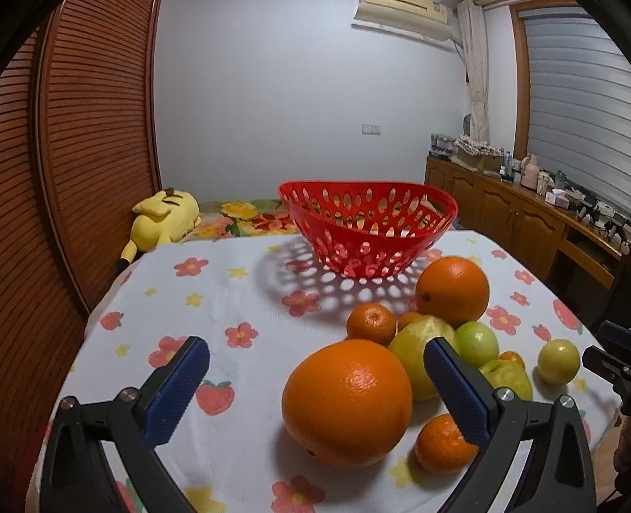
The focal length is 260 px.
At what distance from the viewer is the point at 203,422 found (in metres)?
0.154

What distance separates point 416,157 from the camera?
2.155 metres

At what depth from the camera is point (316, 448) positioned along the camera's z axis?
0.106 metres

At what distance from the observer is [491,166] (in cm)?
146.4

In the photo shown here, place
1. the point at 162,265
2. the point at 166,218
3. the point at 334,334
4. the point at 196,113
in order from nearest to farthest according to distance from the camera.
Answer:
the point at 334,334, the point at 162,265, the point at 166,218, the point at 196,113

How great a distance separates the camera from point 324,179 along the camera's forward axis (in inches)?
85.52

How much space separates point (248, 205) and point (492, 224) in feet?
5.155

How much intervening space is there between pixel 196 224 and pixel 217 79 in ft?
4.529

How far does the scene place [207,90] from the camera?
63.84 inches

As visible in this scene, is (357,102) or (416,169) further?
(416,169)

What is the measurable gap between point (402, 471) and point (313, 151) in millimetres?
2173

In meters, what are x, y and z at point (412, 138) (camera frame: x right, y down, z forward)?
(0.887, -1.092, 2.058)

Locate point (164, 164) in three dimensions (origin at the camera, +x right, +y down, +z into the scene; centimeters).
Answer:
(-131.9, -81.2, 186.3)

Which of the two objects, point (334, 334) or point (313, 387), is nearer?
point (313, 387)

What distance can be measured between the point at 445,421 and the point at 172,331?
10.41 inches

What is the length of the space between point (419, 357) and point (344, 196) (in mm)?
336

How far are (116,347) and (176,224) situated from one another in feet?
2.634

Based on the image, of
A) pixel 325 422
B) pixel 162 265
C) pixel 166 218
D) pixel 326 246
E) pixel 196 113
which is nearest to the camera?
pixel 325 422

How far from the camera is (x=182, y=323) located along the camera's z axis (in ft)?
0.815

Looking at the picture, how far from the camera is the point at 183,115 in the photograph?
168.4cm

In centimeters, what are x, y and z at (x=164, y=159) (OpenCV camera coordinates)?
(-130.6, -85.0, 183.9)

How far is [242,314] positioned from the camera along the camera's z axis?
10.60 inches

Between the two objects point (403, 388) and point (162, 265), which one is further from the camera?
point (162, 265)
